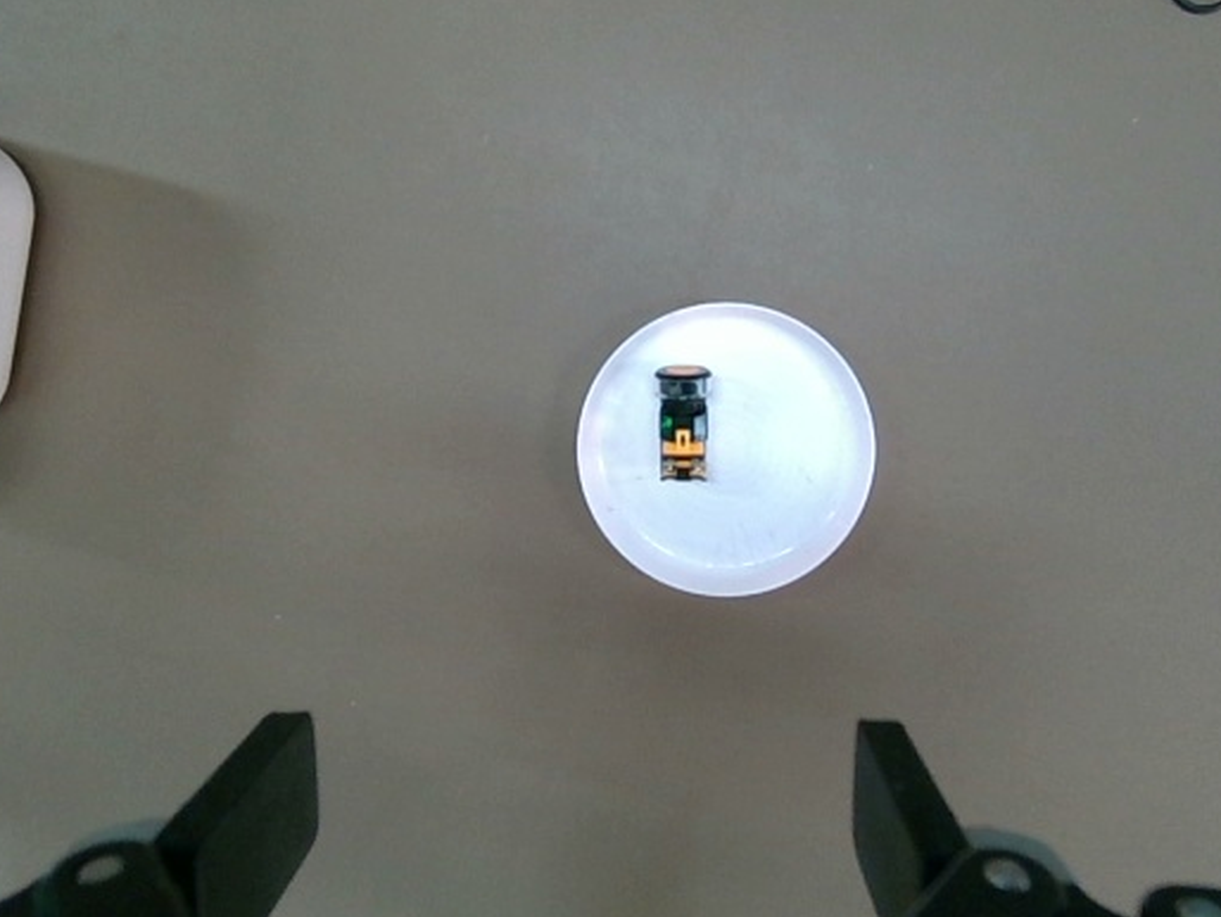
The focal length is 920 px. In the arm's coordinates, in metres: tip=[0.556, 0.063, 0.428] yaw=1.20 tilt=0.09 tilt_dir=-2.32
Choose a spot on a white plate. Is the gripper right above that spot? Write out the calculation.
White plate: at (782, 497)
Spot straight below the gripper: (682, 451)
Error right in the picture ≈ 0.062 m
Error up in the picture ≈ -0.035 m
Picture right, in the arm's axes = (cos(yaw), sin(yaw)) = (cos(1.20), sin(1.20)) = (0.362, 0.932)
Picture up, in the arm's axes = (-sin(yaw), cos(yaw)) = (-0.932, 0.362)
Move = error right * picture right + error up * picture up = 0.062 * (0.362, 0.932) + (-0.035) * (-0.932, 0.362) = (0.055, 0.045) m
New position = tip + move = (0.556, 0.063) + (0.055, 0.045) = (0.611, 0.108) m
Distance to move = sqrt(0.055^2 + 0.045^2) = 0.071 m
Lined up (within 0.02 m)? 0.071 >= 0.02, so no
